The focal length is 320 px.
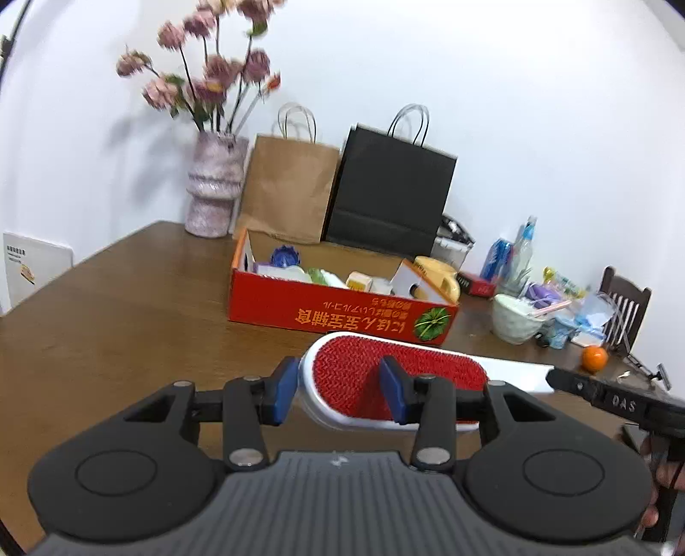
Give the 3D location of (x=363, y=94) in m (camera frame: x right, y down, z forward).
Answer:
(0.055, -0.479, 0.697)

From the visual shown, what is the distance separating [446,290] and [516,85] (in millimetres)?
682

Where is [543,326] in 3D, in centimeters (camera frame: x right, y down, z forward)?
(48.6, 9.7, 65.3)

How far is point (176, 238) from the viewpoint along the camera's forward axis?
0.63 m

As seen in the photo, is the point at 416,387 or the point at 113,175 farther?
the point at 113,175

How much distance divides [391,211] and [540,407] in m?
0.67

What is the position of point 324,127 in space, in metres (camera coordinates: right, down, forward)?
(-0.041, -0.390, 0.721)

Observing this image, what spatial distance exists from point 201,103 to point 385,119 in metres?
0.44

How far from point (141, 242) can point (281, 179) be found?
34.4 centimetres

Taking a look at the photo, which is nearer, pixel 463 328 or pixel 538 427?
pixel 538 427

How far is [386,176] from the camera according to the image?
68.0 cm

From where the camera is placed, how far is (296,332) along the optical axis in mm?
408

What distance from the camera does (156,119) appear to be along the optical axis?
657mm

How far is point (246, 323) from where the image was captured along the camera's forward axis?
39.3 centimetres

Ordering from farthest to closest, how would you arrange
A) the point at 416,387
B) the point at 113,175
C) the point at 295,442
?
1. the point at 113,175
2. the point at 295,442
3. the point at 416,387

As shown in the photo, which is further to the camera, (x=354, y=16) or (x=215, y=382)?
(x=354, y=16)

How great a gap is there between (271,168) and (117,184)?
46.1 centimetres

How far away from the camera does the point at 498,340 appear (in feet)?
1.85

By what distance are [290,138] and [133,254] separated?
1.419 ft

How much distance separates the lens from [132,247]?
1.692ft

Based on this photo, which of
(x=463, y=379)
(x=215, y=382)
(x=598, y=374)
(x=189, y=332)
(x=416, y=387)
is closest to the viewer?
(x=416, y=387)

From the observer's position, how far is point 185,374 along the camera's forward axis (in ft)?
0.90

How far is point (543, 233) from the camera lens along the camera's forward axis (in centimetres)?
88.4
